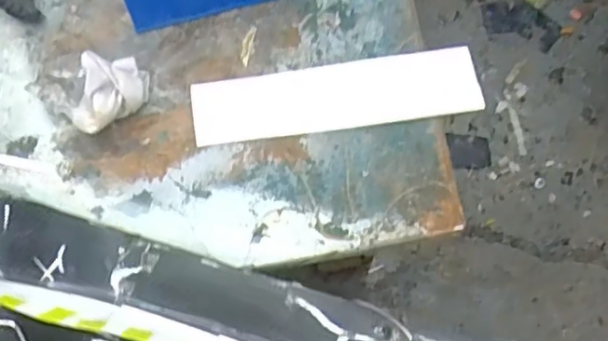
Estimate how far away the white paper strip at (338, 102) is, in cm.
55.4
